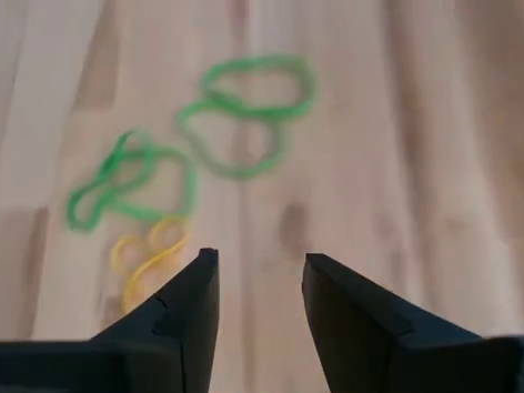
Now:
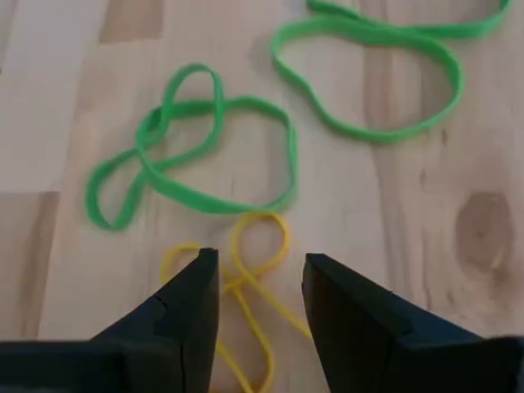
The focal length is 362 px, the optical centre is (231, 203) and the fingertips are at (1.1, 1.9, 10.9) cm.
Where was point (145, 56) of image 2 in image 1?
[104, 120]
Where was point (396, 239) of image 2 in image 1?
[246, 232]
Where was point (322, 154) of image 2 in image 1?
[208, 183]
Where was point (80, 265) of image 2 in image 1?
[64, 255]
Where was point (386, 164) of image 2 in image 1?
[242, 189]
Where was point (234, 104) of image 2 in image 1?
[159, 153]
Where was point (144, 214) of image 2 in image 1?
[104, 222]
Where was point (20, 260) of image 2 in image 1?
[24, 254]
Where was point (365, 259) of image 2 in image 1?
[229, 244]
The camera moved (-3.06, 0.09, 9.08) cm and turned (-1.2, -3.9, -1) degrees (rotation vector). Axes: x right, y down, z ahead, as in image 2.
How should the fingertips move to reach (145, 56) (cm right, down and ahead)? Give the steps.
Same point in image 1: (104, 120)
Lens distortion: small
Without the rotation = (104, 120) rotated by (1.2, 3.9, 1) degrees = (132, 112)
Disparity in y = 112 - 56 = 56 px
Pixels from centre = 112 - 203 = -91 px
Depth = (focal length * move down - pixels from centre * move ahead) / disparity = (362 * 0.09 - (-91) * 9.08) / 56 = (32.58 - (-826.28)) / 56 = 858.86 / 56 = 15.3 cm
Right of the camera = (x - centre x) * depth / focal length = (145 - 231) * 15.3 / 362 = -3.6 cm
Down from the camera = (y - centre y) * depth / focal length = (56 - 203) * 15.3 / 362 = -6.2 cm
Offset = (right, down, depth) - fingertips = (-3.6, -6.2, 15.3) - (1.1, 1.9, 10.9) = (-4.7, -8.1, 4.4) cm
Between the fingers? no
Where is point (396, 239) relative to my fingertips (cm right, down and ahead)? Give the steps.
Same point in image 1: (246, 232)
Lens distortion: small
Without the rotation = (246, 232) rotated by (1.2, 3.9, 1) degrees = (270, 225)
Disparity in x = 270 - 396 = -126 px
Pixels from centre = 270 - 231 = 39 px
Depth = (focal length * move right - pixels from centre * move ahead) / disparity = (362 * (-3.06) - 39 * 9.08) / (-126) = (-1107.72 - 354.12) / (-126) = -1461.84 / (-126) = 11.6 cm
Right of the camera = (x - centre x) * depth / focal length = (396 - 231) * 11.6 / 362 = 5.3 cm
Down from the camera = (y - centre y) * depth / focal length = (239 - 203) * 11.6 / 362 = 1.2 cm
Offset = (right, down, depth) - fingertips = (5.3, 1.2, 11.6) - (1.1, 1.9, 10.9) = (4.2, -0.7, 0.7) cm
Between the fingers? maybe
